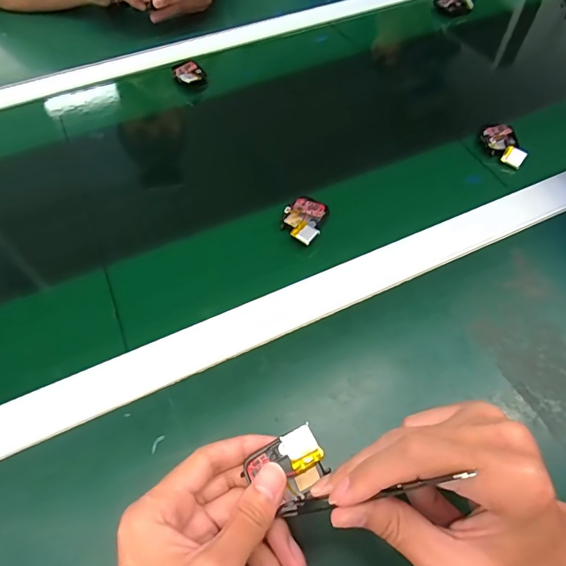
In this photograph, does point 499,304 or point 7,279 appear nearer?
point 499,304

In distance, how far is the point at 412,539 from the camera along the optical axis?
201mm

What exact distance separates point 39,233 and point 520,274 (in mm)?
806

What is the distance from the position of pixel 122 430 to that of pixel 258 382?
10.5 centimetres

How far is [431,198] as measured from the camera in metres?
0.496

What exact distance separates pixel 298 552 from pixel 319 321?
170 mm

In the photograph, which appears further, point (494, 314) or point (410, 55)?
point (410, 55)

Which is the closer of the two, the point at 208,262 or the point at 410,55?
the point at 208,262

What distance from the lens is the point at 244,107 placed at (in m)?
1.168

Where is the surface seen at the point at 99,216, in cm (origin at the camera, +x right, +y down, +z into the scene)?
(-39.9, -14.4, 90.3)

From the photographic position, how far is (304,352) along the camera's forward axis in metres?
0.334

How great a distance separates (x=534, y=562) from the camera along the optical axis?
18.9 centimetres

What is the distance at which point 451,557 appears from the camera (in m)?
0.194

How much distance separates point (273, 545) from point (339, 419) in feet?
0.331

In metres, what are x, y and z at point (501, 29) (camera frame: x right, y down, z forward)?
(1.067, -1.238, 2.029)

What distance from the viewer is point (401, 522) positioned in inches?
8.07

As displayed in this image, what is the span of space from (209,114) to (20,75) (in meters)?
0.564

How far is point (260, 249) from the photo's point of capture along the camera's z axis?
67.1 centimetres

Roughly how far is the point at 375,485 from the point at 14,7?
84.7 cm

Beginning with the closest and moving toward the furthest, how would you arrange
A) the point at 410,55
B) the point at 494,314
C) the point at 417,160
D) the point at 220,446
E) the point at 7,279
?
1. the point at 220,446
2. the point at 494,314
3. the point at 417,160
4. the point at 7,279
5. the point at 410,55

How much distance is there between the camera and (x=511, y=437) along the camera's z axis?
7.74 inches

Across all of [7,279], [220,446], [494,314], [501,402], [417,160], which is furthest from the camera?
[7,279]

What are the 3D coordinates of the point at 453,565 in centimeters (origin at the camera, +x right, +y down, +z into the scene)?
(7.9, 13.1, 19.2)
